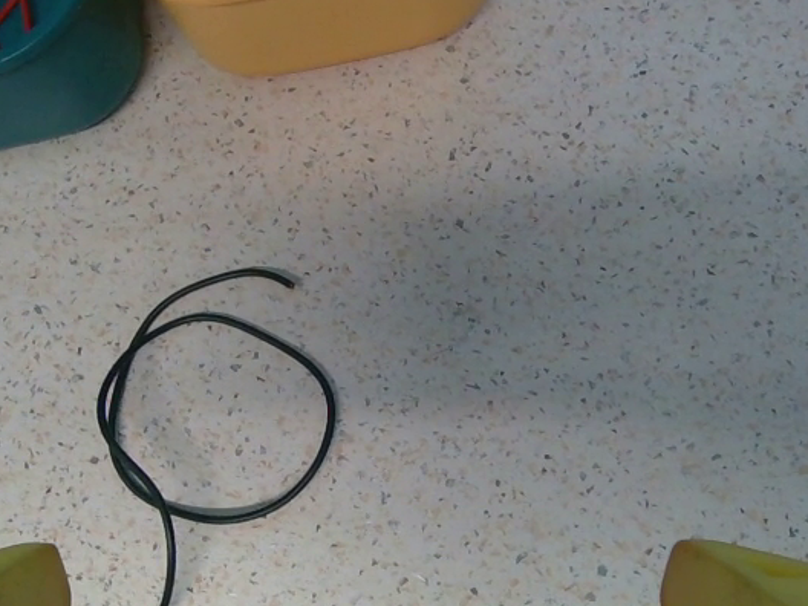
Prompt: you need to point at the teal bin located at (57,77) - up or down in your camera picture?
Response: up

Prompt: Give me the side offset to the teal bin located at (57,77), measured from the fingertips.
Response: left by 121 mm

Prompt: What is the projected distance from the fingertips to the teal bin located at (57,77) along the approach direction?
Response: 193 mm

